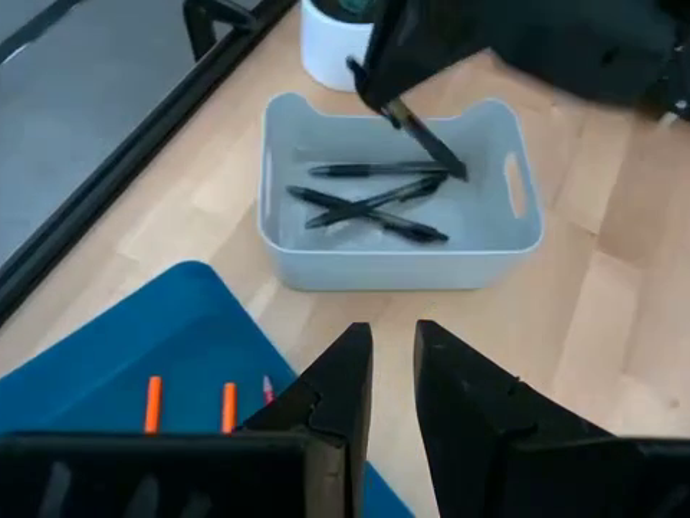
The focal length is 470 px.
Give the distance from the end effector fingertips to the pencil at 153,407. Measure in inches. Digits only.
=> 10.7
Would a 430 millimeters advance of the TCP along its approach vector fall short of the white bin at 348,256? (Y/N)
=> N
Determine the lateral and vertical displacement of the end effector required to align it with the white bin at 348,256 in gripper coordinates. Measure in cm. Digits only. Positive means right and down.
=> (-1.2, 4.7)
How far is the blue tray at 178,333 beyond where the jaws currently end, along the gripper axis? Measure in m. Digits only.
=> 0.214
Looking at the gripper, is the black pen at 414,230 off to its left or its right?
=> right
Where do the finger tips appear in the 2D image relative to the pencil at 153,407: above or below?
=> above
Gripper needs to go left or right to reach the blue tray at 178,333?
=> left
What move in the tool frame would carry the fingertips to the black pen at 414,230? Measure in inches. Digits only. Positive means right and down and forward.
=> (1.7, 2.2, 11.3)
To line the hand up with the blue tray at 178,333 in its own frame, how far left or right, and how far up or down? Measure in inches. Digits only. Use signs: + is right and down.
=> (-5.5, 4.5)
